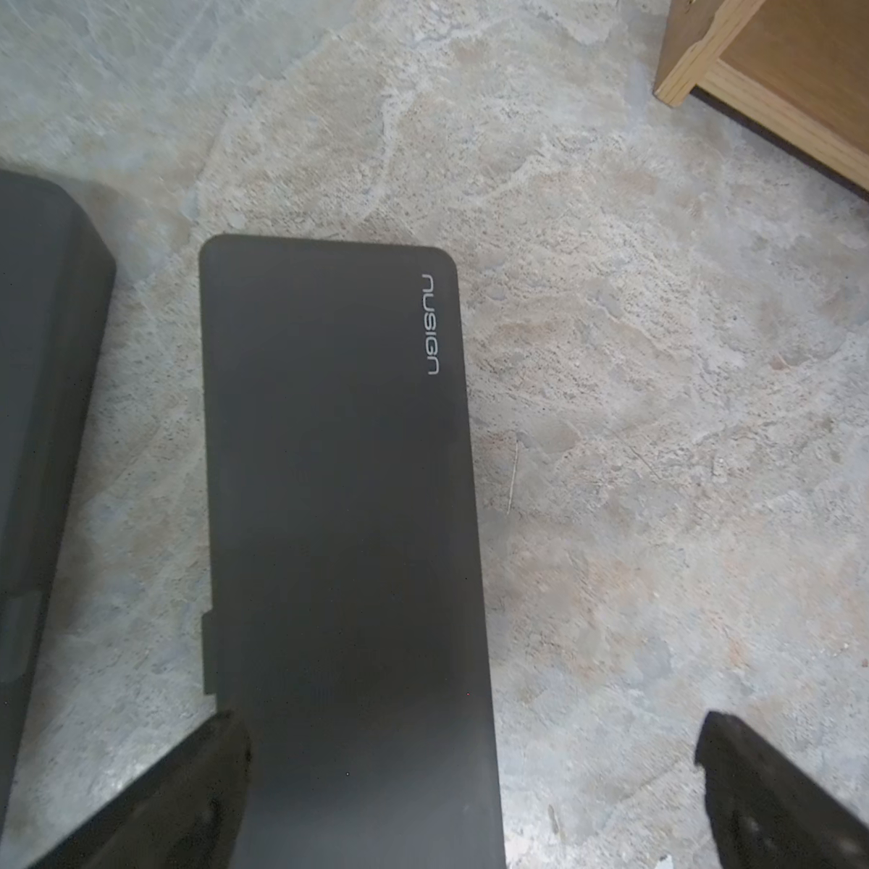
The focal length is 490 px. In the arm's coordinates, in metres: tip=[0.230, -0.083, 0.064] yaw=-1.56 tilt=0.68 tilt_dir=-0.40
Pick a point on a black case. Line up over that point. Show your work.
Black case: at (344, 626)
Going straight down, the gripper lands at: (440, 676)
Offset right in the picture ≈ -0.025 m
Offset up in the picture ≈ 0.013 m
Picture right, in the arm's axes = (cos(yaw), sin(yaw)) = (cos(-1.56), sin(-1.56)) = (0.011, -1.000)
Picture up, in the arm's axes = (-sin(yaw), cos(yaw)) = (1.000, 0.011)
Move = offset right · picture right + offset up · picture up = -0.025 · (0.011, -1.000) + 0.013 · (1.000, 0.011) = (0.013, 0.025) m
New position = tip + move = (0.230, -0.083) + (0.013, 0.025) = (0.243, -0.058) m
Distance to move = √(0.013² + 0.025²) = 0.028 m
Lined up before the move (within 0.02 m)? 0.028 ≥ 0.02, so no
